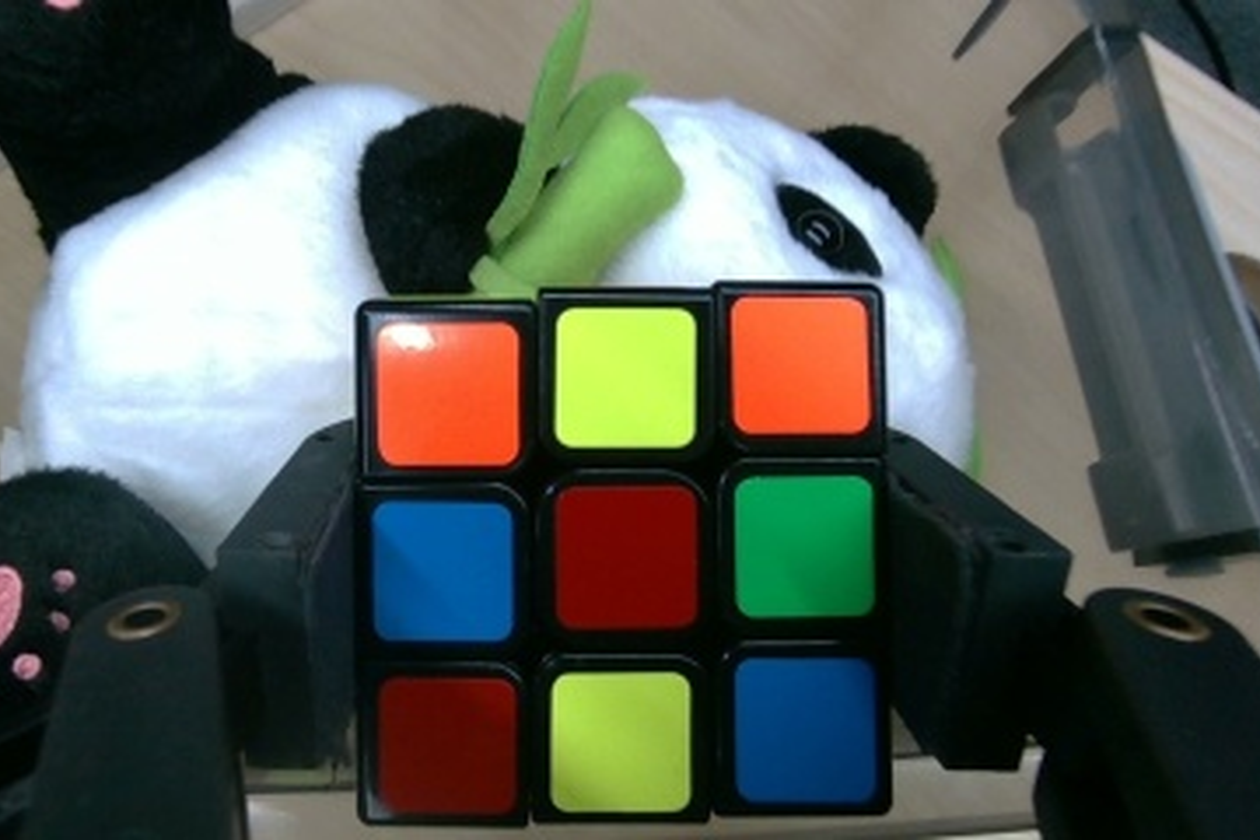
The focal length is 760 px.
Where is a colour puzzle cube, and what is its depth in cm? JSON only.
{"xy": [617, 512], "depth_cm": 8.2}
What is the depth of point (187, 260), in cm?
13.0
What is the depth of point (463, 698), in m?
0.081
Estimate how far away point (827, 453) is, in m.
0.082
